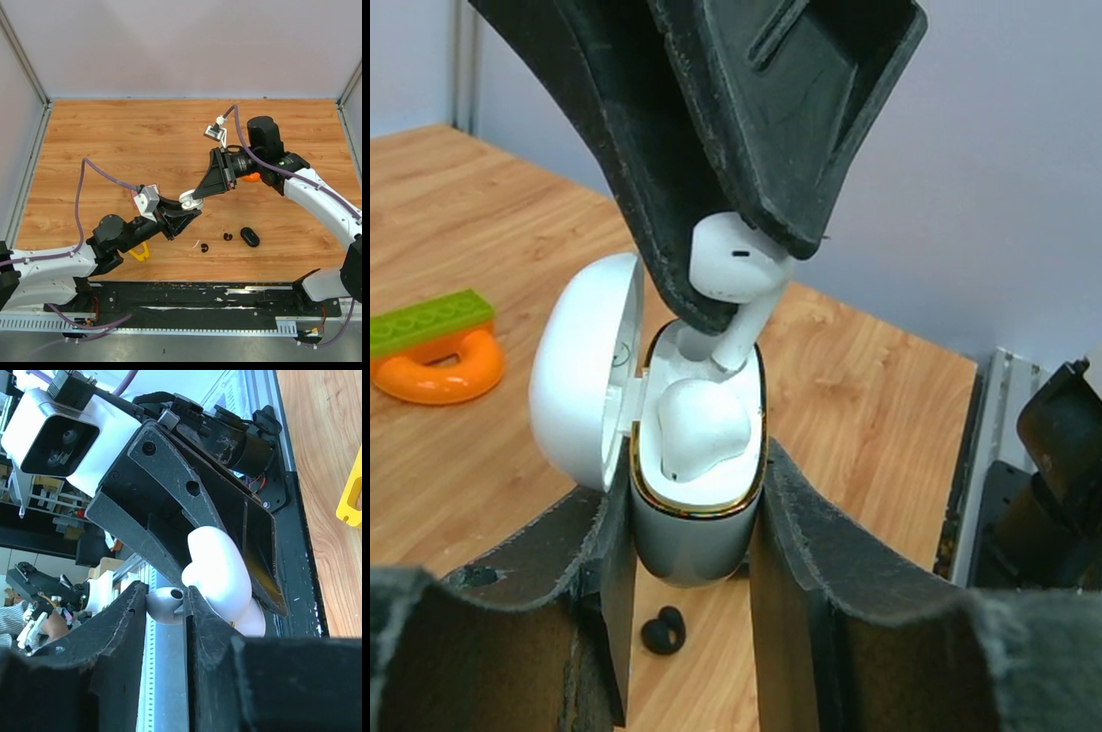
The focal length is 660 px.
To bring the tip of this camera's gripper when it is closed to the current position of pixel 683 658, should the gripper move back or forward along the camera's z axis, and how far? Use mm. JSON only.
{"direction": "forward", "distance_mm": 197}

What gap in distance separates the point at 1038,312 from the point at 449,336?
0.569m

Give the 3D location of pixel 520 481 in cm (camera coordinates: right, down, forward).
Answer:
(-13.6, 7.3, 40.8)

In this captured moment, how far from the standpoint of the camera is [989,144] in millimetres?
641

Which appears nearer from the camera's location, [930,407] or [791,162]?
[791,162]

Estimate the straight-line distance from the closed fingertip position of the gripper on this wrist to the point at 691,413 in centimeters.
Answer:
4.8

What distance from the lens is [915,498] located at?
0.501m

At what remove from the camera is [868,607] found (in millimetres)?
64

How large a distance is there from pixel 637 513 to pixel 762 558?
25 mm

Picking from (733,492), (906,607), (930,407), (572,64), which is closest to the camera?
(906,607)

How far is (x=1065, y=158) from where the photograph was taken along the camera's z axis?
622mm

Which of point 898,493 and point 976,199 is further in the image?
point 976,199

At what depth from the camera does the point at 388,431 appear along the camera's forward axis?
41.0cm

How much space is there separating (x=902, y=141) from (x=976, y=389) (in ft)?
0.857

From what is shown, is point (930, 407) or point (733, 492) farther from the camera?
point (930, 407)

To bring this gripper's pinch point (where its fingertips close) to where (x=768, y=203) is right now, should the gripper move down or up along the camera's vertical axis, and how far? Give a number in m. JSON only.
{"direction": "up", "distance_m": 0.043}

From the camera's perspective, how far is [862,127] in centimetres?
12.5

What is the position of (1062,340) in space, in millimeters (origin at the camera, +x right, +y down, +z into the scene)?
(340, -26, 701)

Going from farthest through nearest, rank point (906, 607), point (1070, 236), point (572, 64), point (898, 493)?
point (1070, 236) → point (898, 493) → point (572, 64) → point (906, 607)

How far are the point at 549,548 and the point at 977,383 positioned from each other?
66.8cm

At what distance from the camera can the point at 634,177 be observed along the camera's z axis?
0.119 metres

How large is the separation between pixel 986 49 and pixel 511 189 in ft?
1.637

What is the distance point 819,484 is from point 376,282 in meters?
0.388

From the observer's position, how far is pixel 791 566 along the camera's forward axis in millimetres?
85

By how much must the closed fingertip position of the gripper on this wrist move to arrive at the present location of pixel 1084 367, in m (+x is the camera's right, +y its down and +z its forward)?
(0.217, -0.018, 0.255)

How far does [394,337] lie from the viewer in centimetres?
43.8

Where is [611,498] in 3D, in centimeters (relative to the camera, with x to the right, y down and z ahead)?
(-2.0, 2.1, 10.4)
